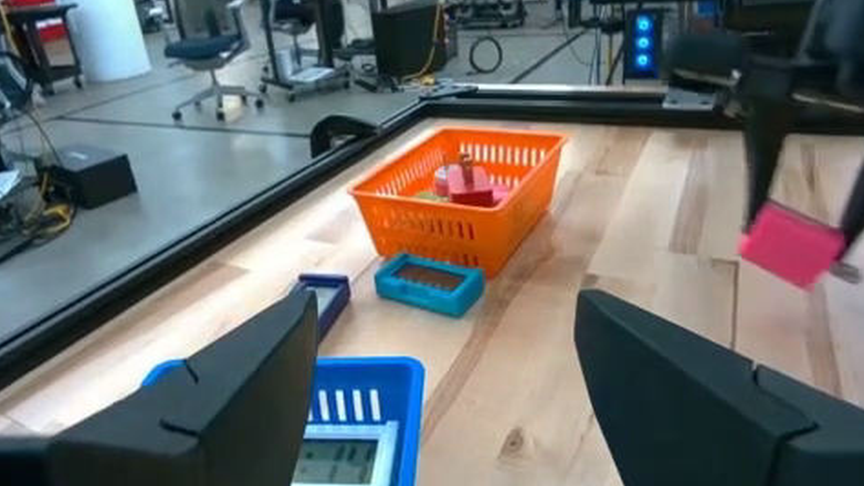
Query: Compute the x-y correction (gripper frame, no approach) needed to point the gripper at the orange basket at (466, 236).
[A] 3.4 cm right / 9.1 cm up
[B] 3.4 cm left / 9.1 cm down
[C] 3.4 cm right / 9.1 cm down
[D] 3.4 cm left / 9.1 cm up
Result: C
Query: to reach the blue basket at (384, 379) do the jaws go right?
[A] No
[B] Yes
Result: A
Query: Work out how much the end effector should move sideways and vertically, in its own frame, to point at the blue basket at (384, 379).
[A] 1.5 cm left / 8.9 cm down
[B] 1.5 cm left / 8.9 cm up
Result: A
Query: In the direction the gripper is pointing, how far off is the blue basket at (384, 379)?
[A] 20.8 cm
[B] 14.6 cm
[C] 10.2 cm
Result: C
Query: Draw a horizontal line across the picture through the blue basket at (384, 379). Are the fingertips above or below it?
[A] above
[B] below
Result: A
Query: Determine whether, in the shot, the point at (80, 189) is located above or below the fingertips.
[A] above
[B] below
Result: A
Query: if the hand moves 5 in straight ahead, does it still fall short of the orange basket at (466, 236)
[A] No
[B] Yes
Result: B
